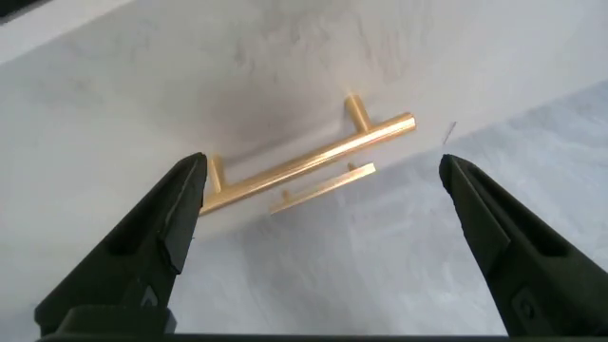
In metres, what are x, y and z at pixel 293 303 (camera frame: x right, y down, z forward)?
(-0.018, 0.269, 0.625)

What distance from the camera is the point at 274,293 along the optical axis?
640mm

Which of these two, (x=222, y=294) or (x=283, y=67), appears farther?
(x=222, y=294)

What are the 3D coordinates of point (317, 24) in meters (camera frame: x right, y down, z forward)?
(0.009, -0.087, 0.182)

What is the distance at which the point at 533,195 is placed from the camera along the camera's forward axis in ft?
1.898

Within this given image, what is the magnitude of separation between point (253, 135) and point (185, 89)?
82mm

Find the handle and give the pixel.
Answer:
(309, 163)

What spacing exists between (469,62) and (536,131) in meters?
0.456

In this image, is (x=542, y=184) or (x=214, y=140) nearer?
(x=214, y=140)

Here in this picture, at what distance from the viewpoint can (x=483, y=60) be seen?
0.938 ft

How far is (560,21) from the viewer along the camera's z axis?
0.267m

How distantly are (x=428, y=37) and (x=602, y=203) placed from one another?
0.575 m

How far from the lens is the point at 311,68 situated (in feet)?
0.706

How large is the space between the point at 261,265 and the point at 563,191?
0.606 metres

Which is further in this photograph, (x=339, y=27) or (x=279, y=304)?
(x=279, y=304)

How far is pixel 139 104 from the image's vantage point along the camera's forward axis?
0.190 meters

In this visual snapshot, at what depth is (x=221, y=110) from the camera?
0.729 ft

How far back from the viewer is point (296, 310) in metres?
0.619
